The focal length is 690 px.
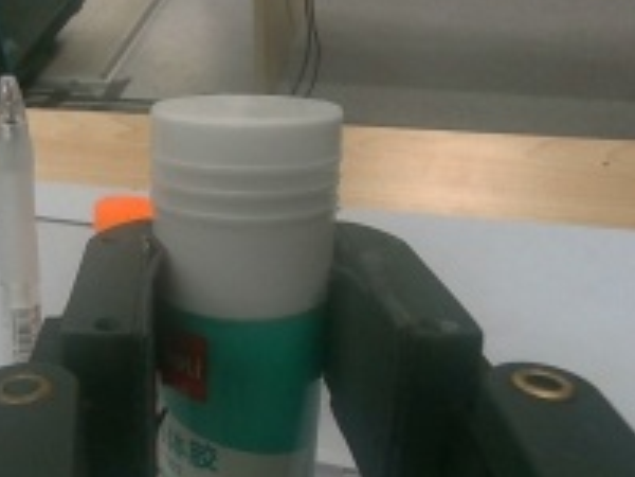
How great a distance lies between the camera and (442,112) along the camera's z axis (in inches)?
63.80

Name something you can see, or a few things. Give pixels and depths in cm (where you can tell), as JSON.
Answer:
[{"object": "clear pen", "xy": [14, 224]}, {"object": "teal label", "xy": [239, 348], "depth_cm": 9.4}]

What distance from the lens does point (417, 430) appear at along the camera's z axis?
0.263ft

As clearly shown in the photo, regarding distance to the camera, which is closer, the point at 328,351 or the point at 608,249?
the point at 328,351

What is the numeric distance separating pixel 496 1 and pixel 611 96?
528 millimetres

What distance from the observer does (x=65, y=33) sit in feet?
6.433

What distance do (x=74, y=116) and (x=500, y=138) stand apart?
0.266m

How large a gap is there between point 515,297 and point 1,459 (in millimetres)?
274

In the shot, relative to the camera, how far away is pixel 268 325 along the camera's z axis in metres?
0.094

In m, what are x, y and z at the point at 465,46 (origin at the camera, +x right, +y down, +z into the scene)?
(0.358, -0.478, 1.861)

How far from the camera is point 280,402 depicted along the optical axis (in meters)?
0.098

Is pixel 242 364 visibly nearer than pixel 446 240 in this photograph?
Yes

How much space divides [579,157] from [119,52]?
1.673m

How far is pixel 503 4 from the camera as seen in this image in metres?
2.038

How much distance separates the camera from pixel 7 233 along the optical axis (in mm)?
173

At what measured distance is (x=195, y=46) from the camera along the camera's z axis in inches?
74.60

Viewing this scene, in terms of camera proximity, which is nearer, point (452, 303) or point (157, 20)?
point (452, 303)

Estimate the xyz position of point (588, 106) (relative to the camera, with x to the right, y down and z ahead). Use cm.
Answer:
(57.9, -28.3, 165.6)
